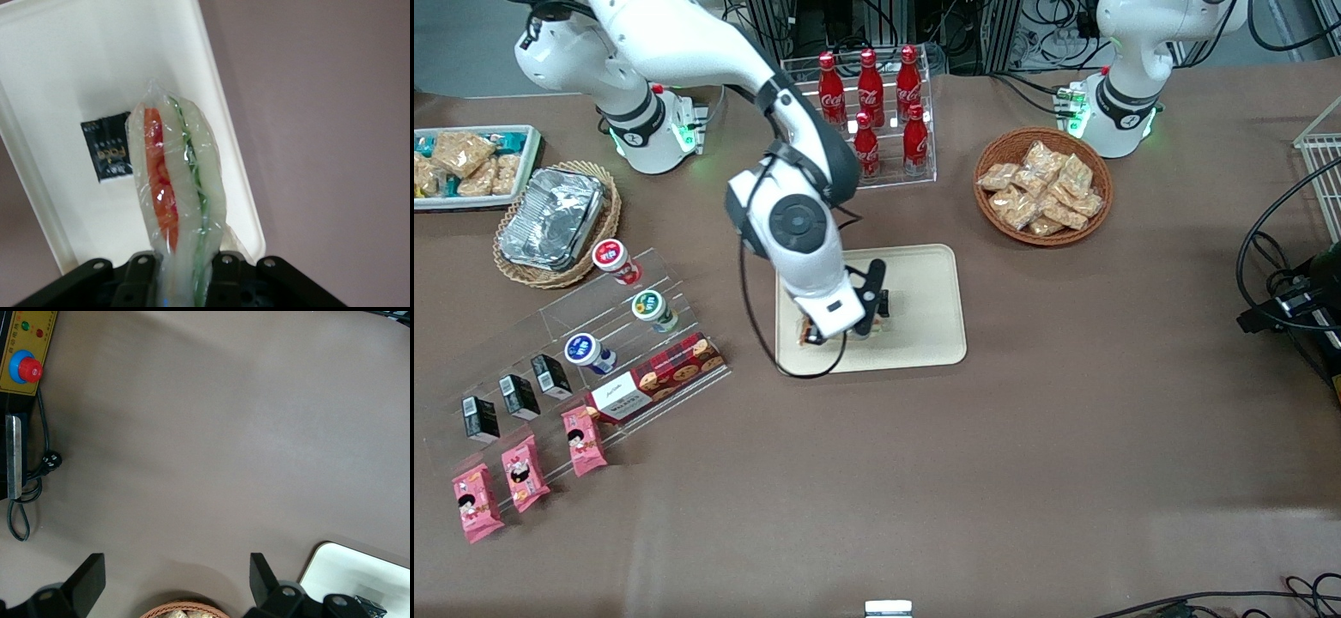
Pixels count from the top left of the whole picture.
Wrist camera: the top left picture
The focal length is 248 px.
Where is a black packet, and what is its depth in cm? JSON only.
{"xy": [109, 154], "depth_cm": 27.5}
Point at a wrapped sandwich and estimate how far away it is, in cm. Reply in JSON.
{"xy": [180, 199], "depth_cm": 12.1}
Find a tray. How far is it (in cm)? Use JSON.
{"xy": [58, 71], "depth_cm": 28.9}
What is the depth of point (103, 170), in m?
0.279
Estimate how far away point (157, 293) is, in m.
0.103
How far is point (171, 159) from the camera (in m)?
0.127
